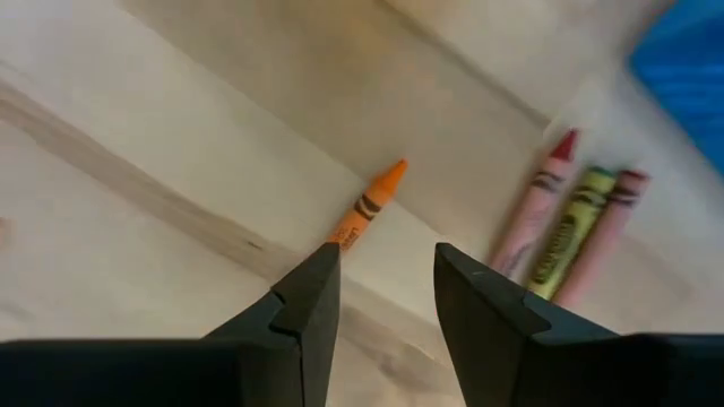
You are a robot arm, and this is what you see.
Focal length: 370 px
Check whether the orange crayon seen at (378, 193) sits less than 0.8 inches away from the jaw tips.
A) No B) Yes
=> A
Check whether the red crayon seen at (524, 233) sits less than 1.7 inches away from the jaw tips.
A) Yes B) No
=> B
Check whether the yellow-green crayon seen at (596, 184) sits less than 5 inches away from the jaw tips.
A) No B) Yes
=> B
